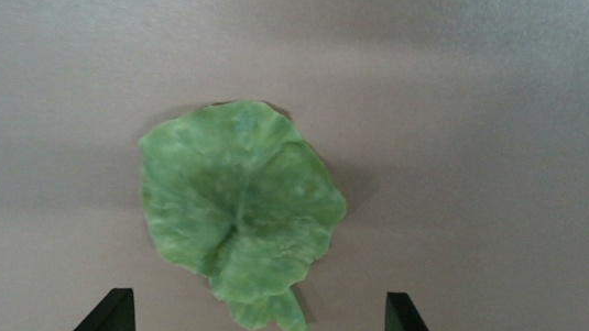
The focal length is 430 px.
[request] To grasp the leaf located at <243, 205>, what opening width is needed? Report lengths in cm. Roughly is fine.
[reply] ~11 cm
